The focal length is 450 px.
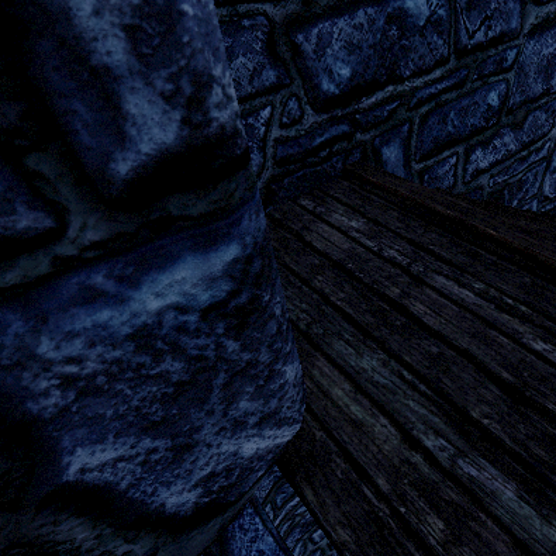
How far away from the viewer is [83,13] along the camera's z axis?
0.58 m

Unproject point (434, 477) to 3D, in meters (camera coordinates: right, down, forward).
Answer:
(0.46, 0.58, 1.29)

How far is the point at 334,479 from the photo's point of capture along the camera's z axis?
4.43 feet

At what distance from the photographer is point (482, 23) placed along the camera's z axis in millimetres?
3082

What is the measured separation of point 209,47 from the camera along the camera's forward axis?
0.72 meters

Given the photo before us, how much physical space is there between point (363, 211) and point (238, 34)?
112 centimetres

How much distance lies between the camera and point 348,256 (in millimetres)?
2160

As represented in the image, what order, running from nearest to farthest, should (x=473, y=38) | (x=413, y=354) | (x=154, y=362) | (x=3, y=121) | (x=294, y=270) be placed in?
(x=3, y=121), (x=154, y=362), (x=413, y=354), (x=294, y=270), (x=473, y=38)

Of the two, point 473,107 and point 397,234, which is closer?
point 397,234

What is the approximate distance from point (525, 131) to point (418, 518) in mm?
3947

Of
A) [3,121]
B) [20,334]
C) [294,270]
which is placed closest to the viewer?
[3,121]

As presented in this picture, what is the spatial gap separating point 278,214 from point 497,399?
61.1 inches

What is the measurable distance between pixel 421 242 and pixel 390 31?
150 cm

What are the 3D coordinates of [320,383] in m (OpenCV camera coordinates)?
(0.16, 0.38, 1.62)

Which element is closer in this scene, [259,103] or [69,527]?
[69,527]

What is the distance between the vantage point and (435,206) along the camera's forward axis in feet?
7.53

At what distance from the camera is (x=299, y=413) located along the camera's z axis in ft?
4.18

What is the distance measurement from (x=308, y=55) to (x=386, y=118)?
79 centimetres

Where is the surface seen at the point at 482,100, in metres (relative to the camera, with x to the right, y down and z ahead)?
(1.67, -1.45, 3.46)

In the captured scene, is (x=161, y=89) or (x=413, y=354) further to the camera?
(x=413, y=354)

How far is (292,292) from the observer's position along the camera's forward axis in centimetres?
203

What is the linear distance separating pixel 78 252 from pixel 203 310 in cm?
26

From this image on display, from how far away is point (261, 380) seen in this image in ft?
3.58
